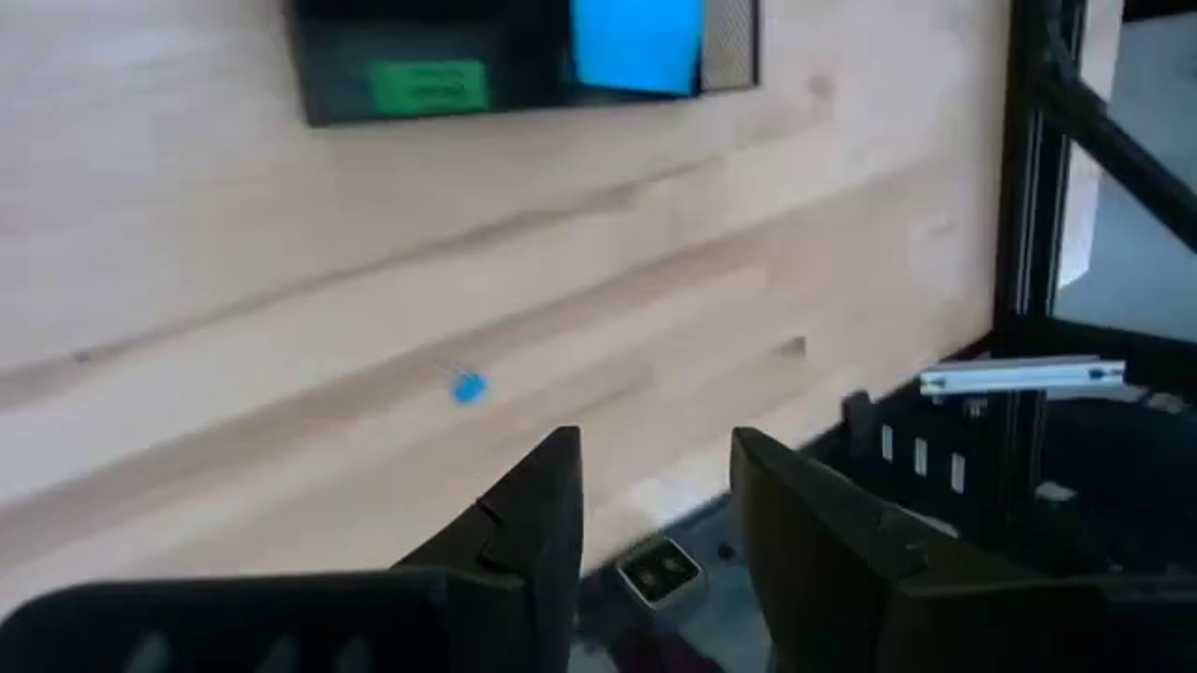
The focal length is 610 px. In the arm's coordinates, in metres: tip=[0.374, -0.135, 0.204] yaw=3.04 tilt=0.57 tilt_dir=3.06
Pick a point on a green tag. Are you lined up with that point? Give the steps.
Green tag: at (421, 86)
Going straight down, the gripper lands at: (381, 257)
Error right in the picture ≈ 0.024 m
Error up in the picture ≈ 0.073 m
Picture right, in the arm's axes = (cos(yaw), sin(yaw)) = (cos(3.04), sin(3.04)) = (-0.995, 0.101)
Picture up, in the arm's axes = (-sin(yaw), cos(yaw)) = (-0.101, -0.995)
Move = error right × picture right + error up × picture up = 0.024 × (-0.995, 0.101) + 0.073 × (-0.101, -0.995) = (-0.031, -0.070) m
Goal = tip + move = (0.374, -0.135) + (-0.031, -0.070) = (0.343, -0.205) m
Length of the move = √((-0.031)² + (-0.070)²) = 0.077 m
Lined up (within 0.02 m)? 0.077 ≥ 0.02, so no
